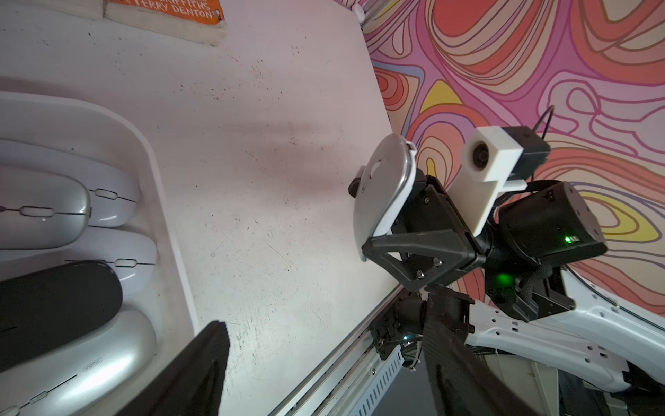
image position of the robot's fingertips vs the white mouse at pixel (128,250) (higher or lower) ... lower
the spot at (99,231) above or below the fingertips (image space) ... above
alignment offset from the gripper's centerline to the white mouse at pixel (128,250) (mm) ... left by 193, down by 46
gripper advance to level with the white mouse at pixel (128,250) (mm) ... 114
